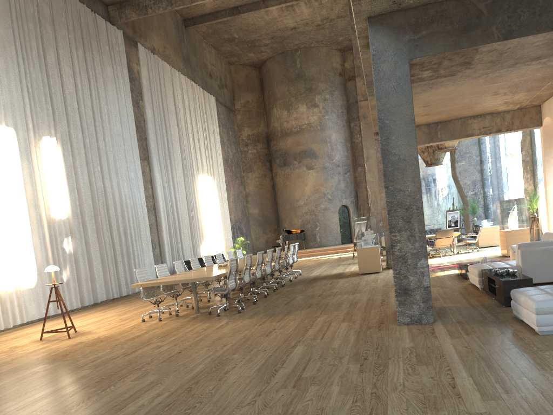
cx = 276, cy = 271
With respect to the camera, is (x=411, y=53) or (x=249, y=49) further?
(x=249, y=49)

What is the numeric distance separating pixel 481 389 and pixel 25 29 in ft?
41.8

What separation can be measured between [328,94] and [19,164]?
65.6 feet

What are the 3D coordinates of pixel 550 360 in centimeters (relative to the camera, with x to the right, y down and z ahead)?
(234, 76, 406)

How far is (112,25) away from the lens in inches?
606

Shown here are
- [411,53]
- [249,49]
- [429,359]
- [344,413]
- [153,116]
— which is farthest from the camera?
[249,49]

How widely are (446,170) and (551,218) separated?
1451 cm

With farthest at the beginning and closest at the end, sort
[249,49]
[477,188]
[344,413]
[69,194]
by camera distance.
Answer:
[249,49]
[477,188]
[69,194]
[344,413]

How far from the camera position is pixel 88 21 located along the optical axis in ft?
45.9

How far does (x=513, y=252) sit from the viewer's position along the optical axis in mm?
10269

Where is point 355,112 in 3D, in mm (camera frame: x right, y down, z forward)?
(4694, -9430, 28156)

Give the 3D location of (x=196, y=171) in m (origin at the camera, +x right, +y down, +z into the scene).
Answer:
(-3.50, -4.40, 20.86)

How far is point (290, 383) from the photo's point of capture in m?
4.27

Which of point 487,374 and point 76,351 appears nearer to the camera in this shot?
point 487,374

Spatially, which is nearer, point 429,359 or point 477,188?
point 429,359

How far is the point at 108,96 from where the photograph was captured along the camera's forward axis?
14614 mm

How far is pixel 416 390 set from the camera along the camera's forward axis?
372 cm

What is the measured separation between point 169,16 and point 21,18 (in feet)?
33.1

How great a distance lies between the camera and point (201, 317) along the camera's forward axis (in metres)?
8.78

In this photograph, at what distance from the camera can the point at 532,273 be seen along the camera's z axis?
308 inches

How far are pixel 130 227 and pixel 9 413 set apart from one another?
36.9 feet

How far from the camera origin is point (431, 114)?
11.8 metres

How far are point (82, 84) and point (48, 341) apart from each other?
8490 mm
